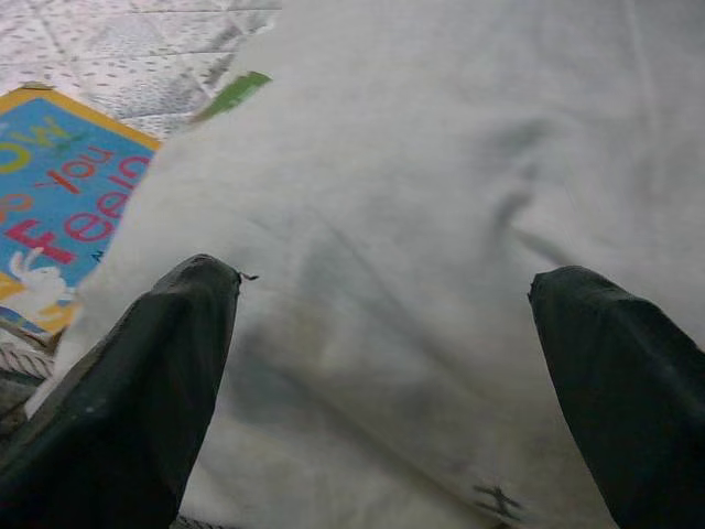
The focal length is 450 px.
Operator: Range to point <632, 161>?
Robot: 13.3 cm.
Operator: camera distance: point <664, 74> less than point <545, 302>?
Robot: Nope.
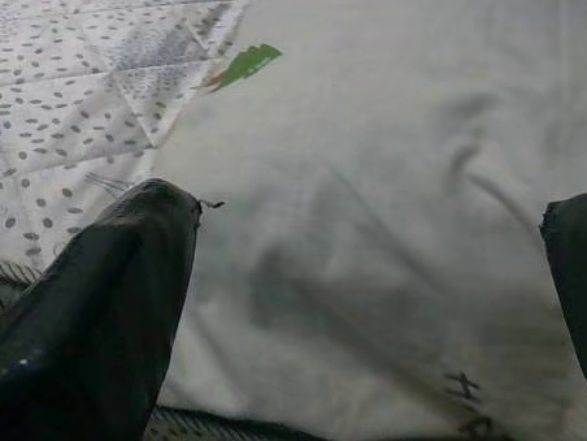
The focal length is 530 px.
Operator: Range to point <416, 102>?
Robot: 23.8 cm.
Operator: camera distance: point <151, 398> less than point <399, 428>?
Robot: Yep.
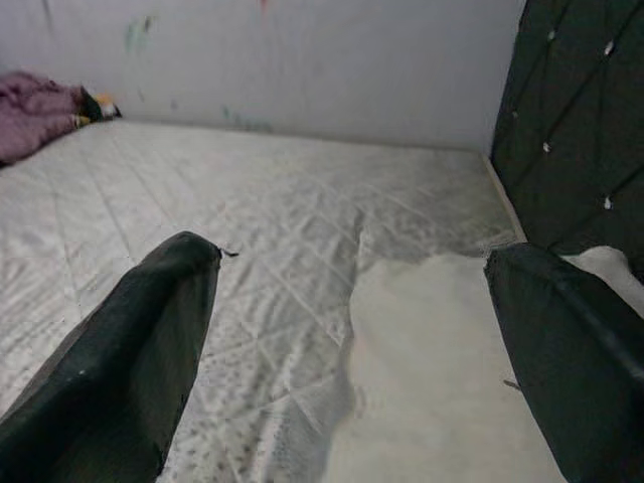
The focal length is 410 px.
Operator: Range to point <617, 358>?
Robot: 6.1 cm.
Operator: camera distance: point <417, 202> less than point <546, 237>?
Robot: Nope.
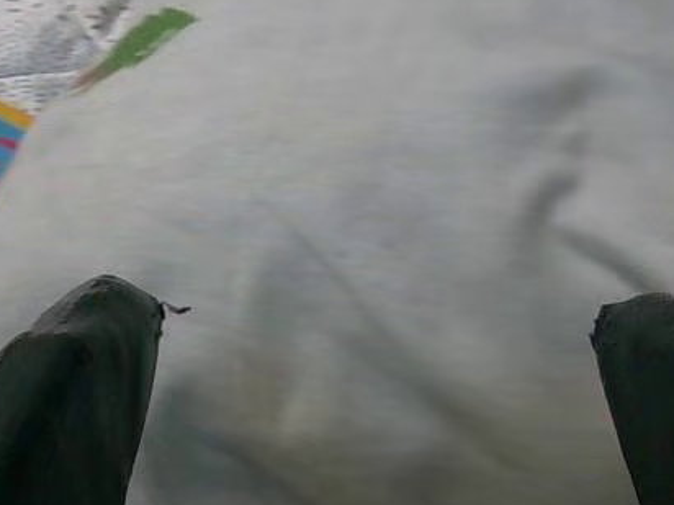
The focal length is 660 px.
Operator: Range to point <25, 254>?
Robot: 18.1 cm.
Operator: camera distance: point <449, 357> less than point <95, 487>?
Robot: Nope.
